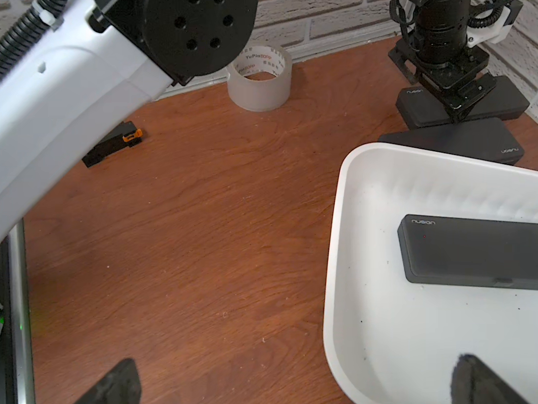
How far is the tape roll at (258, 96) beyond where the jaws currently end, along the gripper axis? approximately 414 millimetres
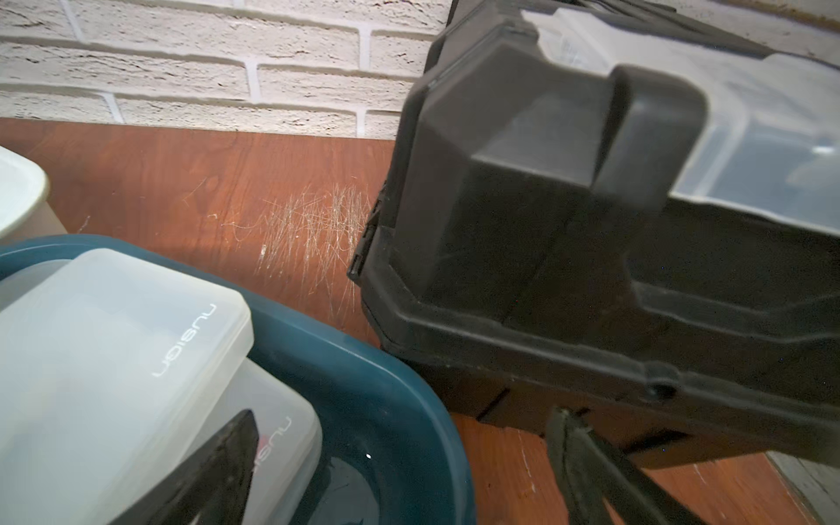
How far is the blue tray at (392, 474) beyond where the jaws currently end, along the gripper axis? approximately 23 millimetres
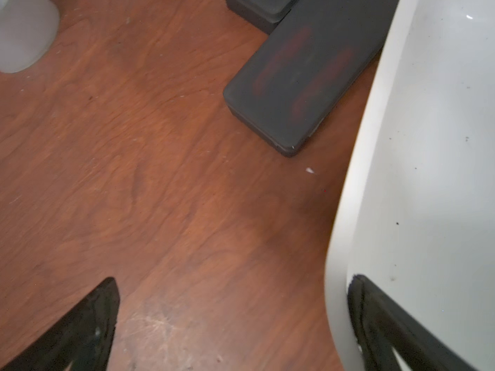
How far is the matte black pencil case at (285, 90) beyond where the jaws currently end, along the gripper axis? approximately 108 millimetres
